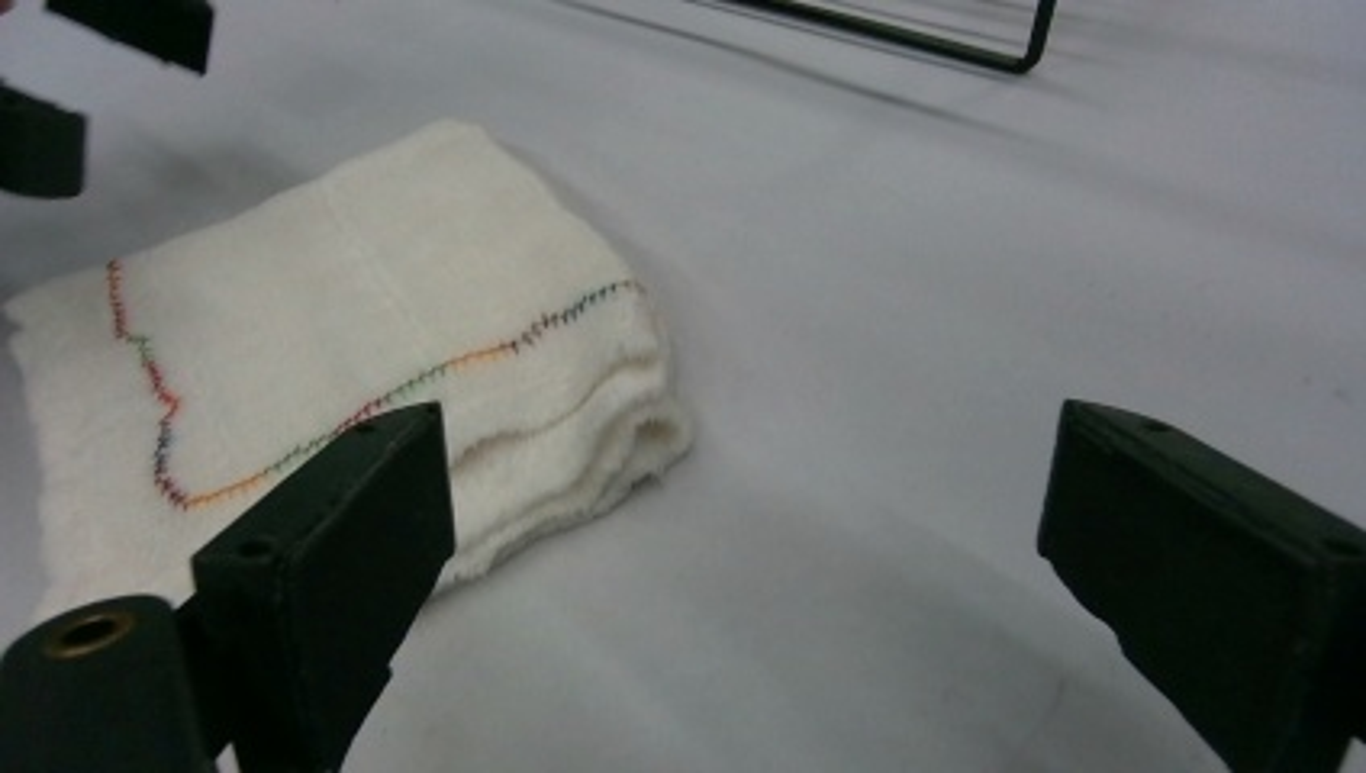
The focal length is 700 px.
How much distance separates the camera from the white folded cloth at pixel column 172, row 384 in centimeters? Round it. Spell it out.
Nineteen centimetres
